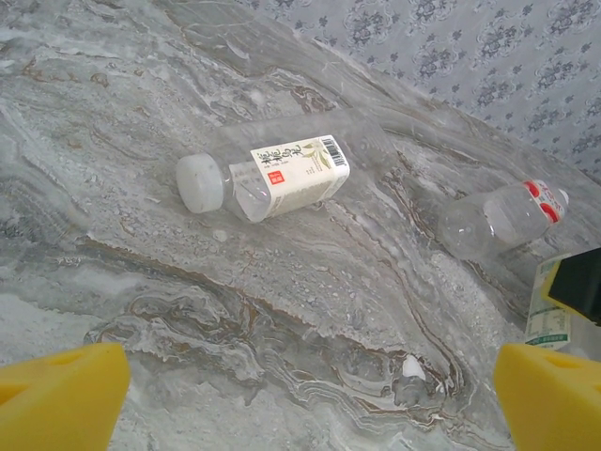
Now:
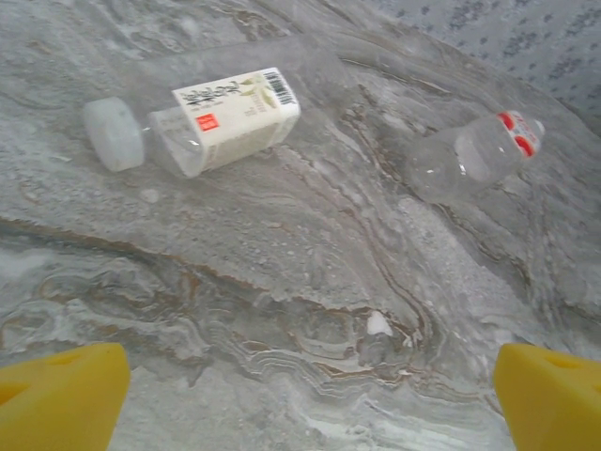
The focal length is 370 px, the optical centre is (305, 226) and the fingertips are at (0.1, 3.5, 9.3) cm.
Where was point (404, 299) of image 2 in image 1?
[436, 346]
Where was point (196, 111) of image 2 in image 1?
[268, 167]
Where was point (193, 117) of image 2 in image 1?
[265, 173]
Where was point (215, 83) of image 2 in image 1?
[283, 145]
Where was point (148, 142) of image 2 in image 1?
[227, 191]
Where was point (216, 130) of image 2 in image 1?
[282, 184]
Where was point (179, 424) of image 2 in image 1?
[236, 438]
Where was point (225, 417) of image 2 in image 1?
[275, 437]
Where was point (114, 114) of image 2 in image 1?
[204, 166]
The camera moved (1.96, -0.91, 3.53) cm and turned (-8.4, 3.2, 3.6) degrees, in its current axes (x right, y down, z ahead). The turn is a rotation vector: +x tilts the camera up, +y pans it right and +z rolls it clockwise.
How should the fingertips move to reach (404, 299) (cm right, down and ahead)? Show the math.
Same point in image 1: (436, 346)
Lens distortion: small
With the camera's turn undone = (436, 346) rotated by (8.4, -3.2, -3.6) degrees = (414, 280)
Disparity in y = 280 - 299 = -19 px
Pixels from centre = 280 - 226 = 54 px
Depth = (focal length * move down - pixels from centre * move ahead) / disparity = (370 * (-0.91) - 54 * 3.53) / (-19) = (-336.7 - 190.62) / (-19) = -527.32 / (-19) = 27.8 cm
Right of the camera = (x - centre x) * depth / focal length = (404 - 305) * 27.8 / 370 = 7.4 cm
Down from the camera = (y - centre y) * depth / focal length = (299 - 226) * 27.8 / 370 = 5.5 cm
Offset = (right, down, depth) - fingertips = (7.4, 5.5, 27.8) - (0.1, 3.5, 9.3) = (7.3, 2.0, 18.5) cm
Between the fingers? no
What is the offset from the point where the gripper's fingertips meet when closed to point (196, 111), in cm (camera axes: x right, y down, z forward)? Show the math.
Same point in image 1: (268, 167)
Lens distortion: small
With the camera's turn undone = (268, 167) rotated by (8.4, -3.2, -3.6) degrees = (240, 112)
Disparity in x = 240 - 196 = 44 px
Pixels from centre = 240 - 305 = -65 px
Depth = (focal length * move right - pixels from centre * move ahead) / disparity = (370 * 1.96 - (-65) * 3.53) / 44 = (725.2 - (-229.45)) / 44 = 954.65 / 44 = 21.7 cm
Right of the camera = (x - centre x) * depth / focal length = (196 - 305) * 21.7 / 370 = -6.4 cm
Down from the camera = (y - centre y) * depth / focal length = (111 - 226) * 21.7 / 370 = -6.7 cm
Offset = (right, down, depth) - fingertips = (-6.4, -6.7, 21.7) - (0.1, 3.5, 9.3) = (-6.5, -10.2, 12.4) cm
Between the fingers? no
